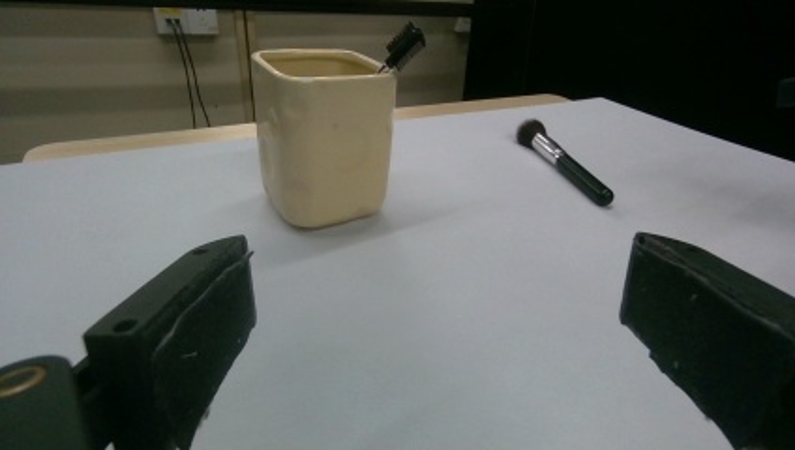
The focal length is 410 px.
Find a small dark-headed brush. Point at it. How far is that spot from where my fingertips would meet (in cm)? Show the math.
Where the fingertips would meet: at (435, 248), depth ≈ 11.2 cm
Small dark-headed brush: at (402, 45), depth ≈ 25.3 cm
Ahead = object depth − fingertip depth = 25.3 − 11.2 = 14.1 cm
Right of the fingertips ≈ -0.7 cm
Down from the fingertips ≈ -11.8 cm
Straight-line distance = √(ahead² + right² + down²) = √(14.1² + (-0.7)² + (-11.8)²) = 18.4 cm
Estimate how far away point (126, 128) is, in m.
1.272
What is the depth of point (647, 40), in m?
1.124
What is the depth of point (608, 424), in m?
0.186
